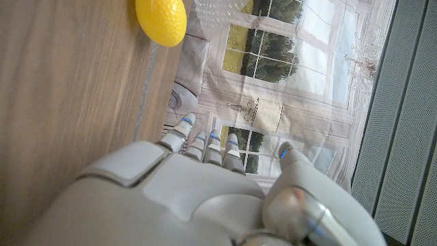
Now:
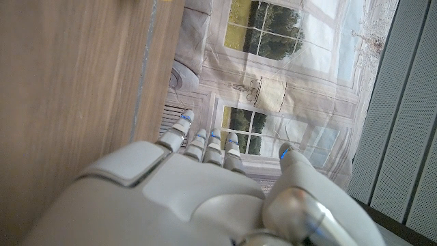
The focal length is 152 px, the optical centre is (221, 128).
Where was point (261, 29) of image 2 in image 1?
[258, 54]
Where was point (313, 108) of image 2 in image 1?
[309, 129]
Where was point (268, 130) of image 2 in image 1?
[265, 149]
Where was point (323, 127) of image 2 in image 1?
[320, 147]
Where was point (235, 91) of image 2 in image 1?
[232, 112]
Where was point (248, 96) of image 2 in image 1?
[245, 115]
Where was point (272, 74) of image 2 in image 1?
[269, 96]
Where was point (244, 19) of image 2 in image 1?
[241, 45]
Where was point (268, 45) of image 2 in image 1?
[264, 69]
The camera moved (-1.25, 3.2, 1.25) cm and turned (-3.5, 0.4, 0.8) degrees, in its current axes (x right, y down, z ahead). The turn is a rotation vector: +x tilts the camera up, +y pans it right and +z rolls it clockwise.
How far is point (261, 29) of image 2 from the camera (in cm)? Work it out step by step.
In image 1: (258, 54)
Lens distortion: small, but non-square pixels can throw off triangulation
Depth ≈ 51.8 cm
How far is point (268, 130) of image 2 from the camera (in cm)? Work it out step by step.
In image 1: (265, 149)
Lens distortion: small
Corrected for the turn = (265, 149) rotated by (3.5, -0.4, -0.8) degrees = (264, 139)
Disparity in y = 139 − 130 = 9 px, too small to triangulate
Depth ≈ 62.5 cm
